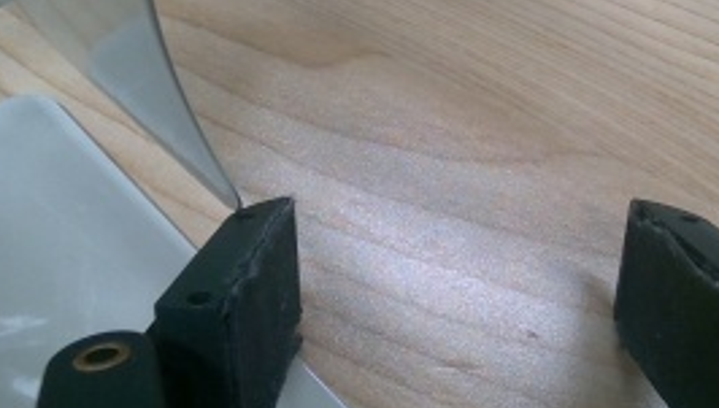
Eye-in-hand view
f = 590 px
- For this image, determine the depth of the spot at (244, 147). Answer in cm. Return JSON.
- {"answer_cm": 12.9}
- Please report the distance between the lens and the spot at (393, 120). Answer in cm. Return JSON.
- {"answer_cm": 13.0}
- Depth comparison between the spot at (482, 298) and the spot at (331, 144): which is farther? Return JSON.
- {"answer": "spot at (331, 144)"}
